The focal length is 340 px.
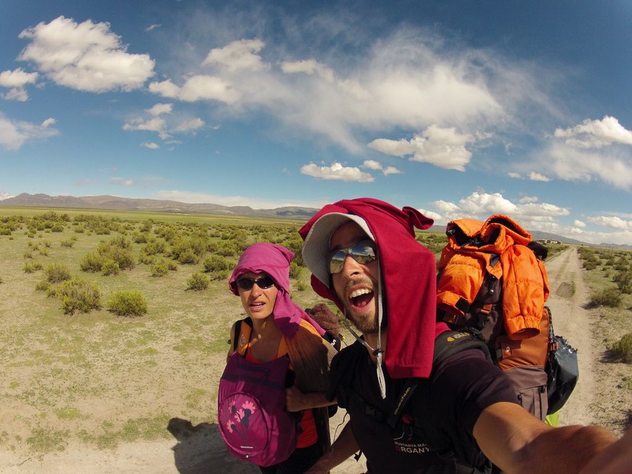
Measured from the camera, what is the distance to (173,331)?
7777 mm

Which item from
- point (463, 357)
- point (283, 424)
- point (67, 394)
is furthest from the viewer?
point (67, 394)

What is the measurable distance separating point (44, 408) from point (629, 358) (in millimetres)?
10636

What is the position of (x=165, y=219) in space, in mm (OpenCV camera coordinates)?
(-29627, -3421, 67875)

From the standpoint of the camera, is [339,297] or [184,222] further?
[184,222]

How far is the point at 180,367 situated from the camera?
20.9 feet

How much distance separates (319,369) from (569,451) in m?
1.62

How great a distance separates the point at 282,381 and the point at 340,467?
9.47 feet

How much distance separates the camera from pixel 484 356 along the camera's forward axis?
4.56ft

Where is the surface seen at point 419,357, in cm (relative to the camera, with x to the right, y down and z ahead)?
(40, 47, 134)

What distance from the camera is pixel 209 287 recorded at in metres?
11.2

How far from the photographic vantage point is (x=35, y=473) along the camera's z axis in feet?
13.1

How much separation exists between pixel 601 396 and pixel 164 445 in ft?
23.3

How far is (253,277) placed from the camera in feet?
8.79

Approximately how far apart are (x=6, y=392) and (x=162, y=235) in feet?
67.2

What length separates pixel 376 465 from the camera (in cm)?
166

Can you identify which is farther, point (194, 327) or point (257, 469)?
point (194, 327)

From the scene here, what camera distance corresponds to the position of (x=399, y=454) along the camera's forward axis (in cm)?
151

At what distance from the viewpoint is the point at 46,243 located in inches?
603

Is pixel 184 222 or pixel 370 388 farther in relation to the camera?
pixel 184 222

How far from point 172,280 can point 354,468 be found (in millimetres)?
9395

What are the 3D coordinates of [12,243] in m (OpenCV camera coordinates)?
(-14.04, 0.31, 15.91)

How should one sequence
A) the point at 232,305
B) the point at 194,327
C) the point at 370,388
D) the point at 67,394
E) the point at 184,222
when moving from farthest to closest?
the point at 184,222
the point at 232,305
the point at 194,327
the point at 67,394
the point at 370,388
